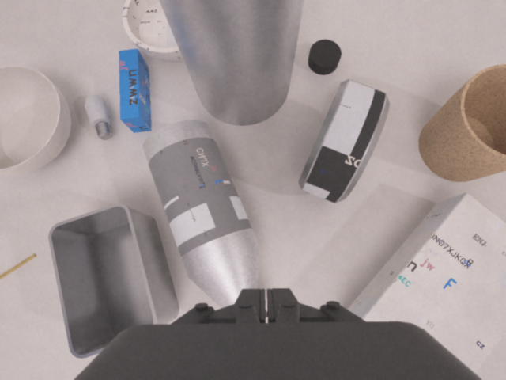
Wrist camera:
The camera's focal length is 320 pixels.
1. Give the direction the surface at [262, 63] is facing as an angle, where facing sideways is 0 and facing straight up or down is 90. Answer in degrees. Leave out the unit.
1
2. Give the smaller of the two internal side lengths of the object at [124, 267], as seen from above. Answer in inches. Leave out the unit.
2.0
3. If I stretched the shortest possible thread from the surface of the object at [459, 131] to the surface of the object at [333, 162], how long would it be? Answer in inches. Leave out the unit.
1.8
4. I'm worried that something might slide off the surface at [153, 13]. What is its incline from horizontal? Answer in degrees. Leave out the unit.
0
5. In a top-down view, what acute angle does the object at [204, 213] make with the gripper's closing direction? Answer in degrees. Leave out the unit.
68
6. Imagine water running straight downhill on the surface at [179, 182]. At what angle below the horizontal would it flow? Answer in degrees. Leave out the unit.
13
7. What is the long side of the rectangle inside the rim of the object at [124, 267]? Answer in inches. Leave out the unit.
3.3
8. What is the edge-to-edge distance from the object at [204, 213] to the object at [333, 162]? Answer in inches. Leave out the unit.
1.8
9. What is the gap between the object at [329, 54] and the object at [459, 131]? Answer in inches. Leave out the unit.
3.6
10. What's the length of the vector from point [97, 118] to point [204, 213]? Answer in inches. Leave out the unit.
5.5
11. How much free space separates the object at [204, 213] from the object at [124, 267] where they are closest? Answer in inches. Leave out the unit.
0.6
